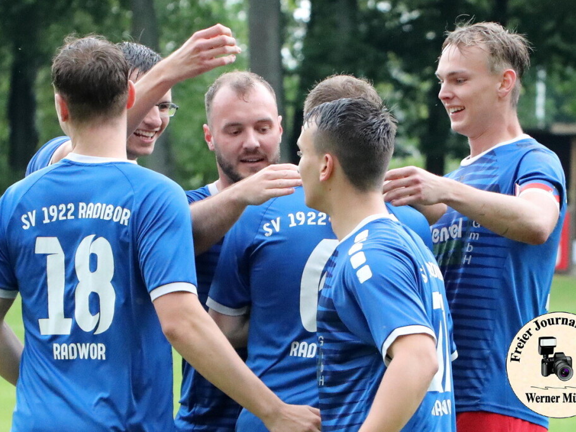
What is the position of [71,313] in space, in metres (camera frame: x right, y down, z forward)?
(-0.77, 0.35, 6.24)

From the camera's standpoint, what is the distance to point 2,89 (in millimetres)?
76076

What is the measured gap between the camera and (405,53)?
189 ft

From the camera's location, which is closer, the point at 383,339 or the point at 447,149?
the point at 383,339

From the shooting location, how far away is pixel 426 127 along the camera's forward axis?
193 ft

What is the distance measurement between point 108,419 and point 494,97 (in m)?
2.47

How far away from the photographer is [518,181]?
23.7ft

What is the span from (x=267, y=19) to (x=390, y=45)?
47.9ft

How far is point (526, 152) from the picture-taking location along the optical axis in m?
7.36

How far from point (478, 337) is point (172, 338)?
69.2 inches

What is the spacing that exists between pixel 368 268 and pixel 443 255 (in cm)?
226

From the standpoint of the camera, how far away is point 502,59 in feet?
25.0

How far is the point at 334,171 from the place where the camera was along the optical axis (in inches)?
237

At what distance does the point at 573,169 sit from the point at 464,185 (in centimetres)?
4317

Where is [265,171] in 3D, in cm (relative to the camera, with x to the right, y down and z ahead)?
(-8, -17, 653)

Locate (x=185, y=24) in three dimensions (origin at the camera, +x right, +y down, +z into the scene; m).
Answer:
(-3.77, -7.08, 64.34)

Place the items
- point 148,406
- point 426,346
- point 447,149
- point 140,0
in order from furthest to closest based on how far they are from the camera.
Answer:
point 447,149 → point 140,0 → point 148,406 → point 426,346

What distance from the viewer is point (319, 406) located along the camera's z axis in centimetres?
661

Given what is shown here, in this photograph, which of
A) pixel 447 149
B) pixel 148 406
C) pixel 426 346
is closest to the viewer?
pixel 426 346

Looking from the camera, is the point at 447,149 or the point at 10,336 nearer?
the point at 10,336

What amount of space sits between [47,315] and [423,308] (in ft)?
5.07

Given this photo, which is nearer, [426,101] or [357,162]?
[357,162]

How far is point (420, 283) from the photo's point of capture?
560cm
